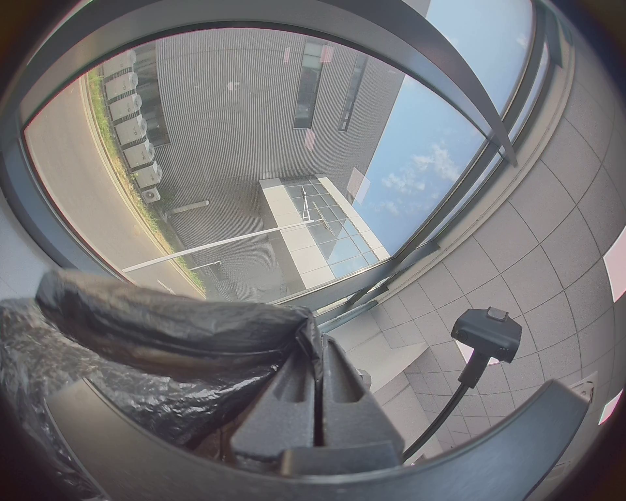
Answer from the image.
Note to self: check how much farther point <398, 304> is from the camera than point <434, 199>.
about 1.91 meters
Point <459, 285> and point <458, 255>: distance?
about 0.43 meters
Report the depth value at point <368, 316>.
about 3.83 meters
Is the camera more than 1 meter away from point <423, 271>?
yep
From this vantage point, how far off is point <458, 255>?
about 1.82 meters
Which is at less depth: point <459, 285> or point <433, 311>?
point <459, 285>
